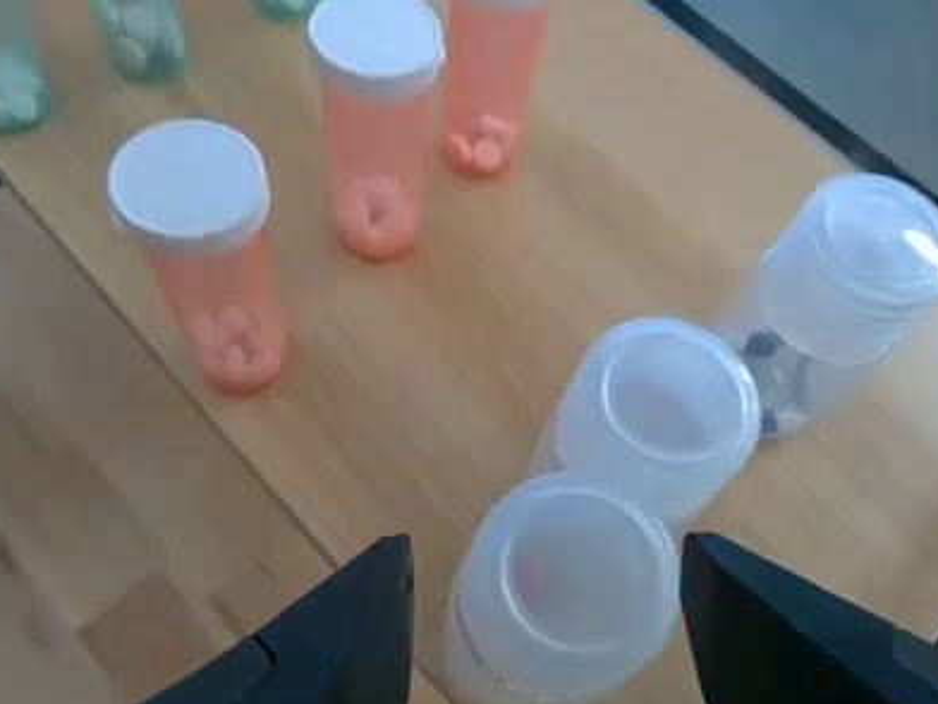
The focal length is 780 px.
How far does the TCP still need to travel forward to reach the level of the pink-red bottle seen at (484, 44) (cm)? Format: JSON
Answer:
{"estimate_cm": 10.5}
What's the left-right separation from the fingertips to the pink bottle seen at (187, 168) (cm)? Format: JSON Count right as positive.
Answer:
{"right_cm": -6.2}
Which direction, left or right, aligns the end effector with the pink-red bottle seen at (484, 44)? Format: JSON
Answer:
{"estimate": "left"}
Am I supposed to move up or down in my camera frame to point at the pink bottle seen at (187, 168)? Format: JSON
Answer:
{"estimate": "up"}
